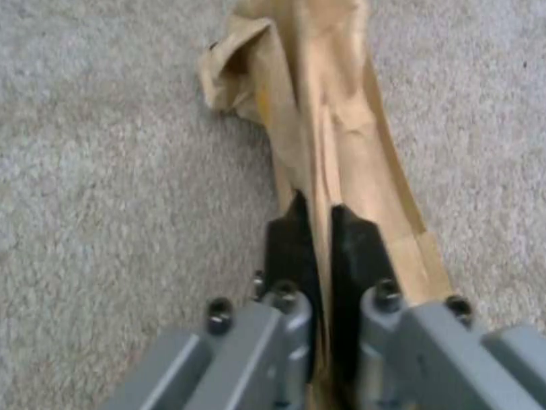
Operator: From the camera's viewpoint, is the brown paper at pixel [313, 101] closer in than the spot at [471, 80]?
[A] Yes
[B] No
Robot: A
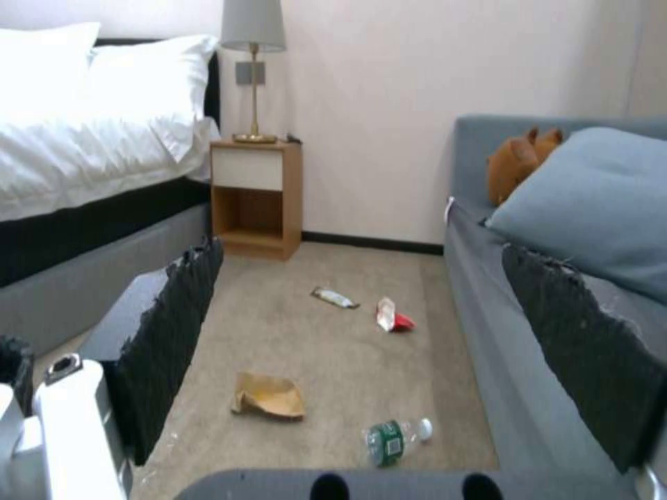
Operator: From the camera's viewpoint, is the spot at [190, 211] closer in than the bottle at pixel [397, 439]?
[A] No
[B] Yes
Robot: A
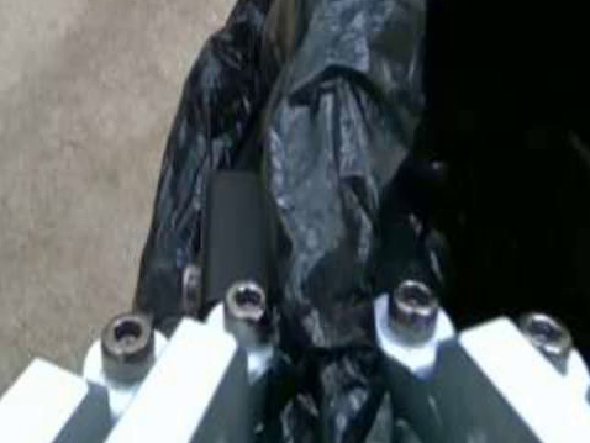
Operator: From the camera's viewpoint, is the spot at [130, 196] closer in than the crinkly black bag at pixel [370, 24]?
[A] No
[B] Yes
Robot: A
